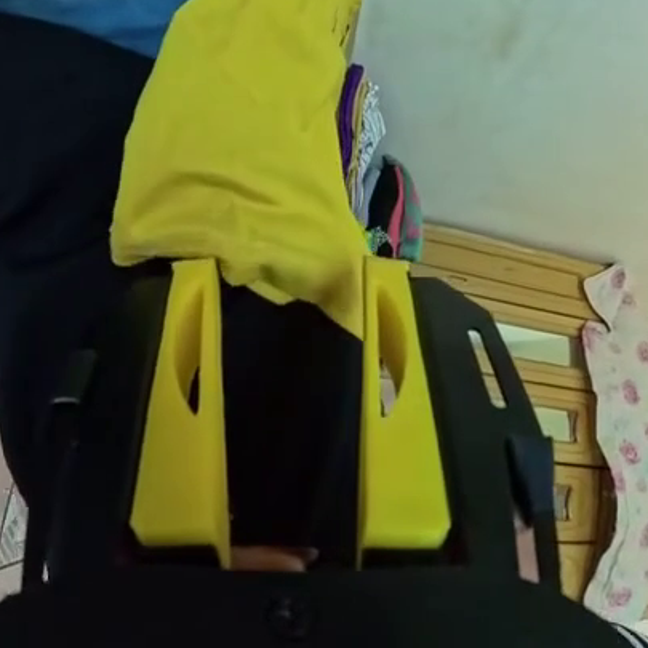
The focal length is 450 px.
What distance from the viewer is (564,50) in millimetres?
1220

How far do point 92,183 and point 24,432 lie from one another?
0.151 metres

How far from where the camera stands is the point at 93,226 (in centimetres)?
22.5

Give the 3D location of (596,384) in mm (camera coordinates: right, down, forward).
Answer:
(1437, 346, 2140)

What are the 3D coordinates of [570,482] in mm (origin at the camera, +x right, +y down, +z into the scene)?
(1269, 832, 2069)

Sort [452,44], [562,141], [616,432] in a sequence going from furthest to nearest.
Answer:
[616,432] → [562,141] → [452,44]

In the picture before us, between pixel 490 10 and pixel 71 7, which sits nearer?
pixel 71 7

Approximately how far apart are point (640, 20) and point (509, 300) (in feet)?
4.918

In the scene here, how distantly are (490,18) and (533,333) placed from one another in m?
1.592

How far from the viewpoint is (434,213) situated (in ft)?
7.655

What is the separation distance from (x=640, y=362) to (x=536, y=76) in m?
1.719

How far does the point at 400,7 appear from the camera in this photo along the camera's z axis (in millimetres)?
1214

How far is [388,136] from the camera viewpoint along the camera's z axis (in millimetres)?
1840

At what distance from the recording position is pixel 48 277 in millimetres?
224

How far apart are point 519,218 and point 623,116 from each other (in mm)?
851

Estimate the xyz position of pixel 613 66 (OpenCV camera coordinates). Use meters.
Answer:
(1.033, -0.855, 1.213)

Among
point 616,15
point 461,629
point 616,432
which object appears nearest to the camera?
point 461,629

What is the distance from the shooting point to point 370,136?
133.6cm

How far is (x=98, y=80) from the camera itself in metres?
0.238

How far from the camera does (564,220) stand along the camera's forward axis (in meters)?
2.140

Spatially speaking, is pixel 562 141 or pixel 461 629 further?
pixel 562 141

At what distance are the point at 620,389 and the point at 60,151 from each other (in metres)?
2.625

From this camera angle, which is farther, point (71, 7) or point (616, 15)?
point (616, 15)
